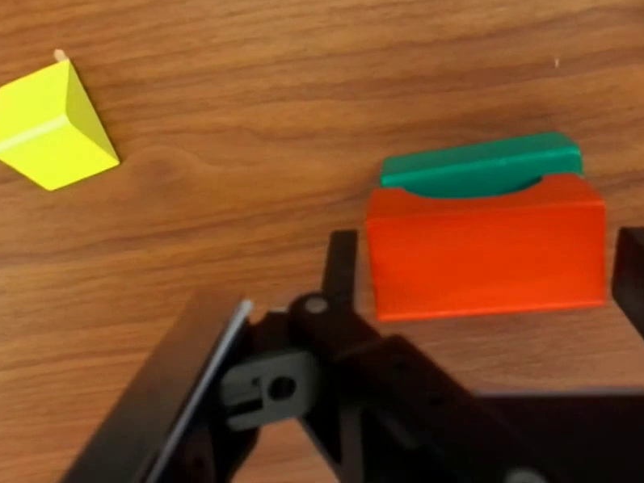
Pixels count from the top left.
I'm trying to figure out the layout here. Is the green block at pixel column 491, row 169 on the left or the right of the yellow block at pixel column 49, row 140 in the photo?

right

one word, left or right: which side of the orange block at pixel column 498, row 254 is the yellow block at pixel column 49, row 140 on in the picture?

left

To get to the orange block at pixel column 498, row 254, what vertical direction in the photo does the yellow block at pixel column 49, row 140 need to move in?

down

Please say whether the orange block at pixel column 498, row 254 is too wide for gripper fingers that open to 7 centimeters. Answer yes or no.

no

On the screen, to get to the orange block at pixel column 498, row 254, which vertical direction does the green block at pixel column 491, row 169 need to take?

down

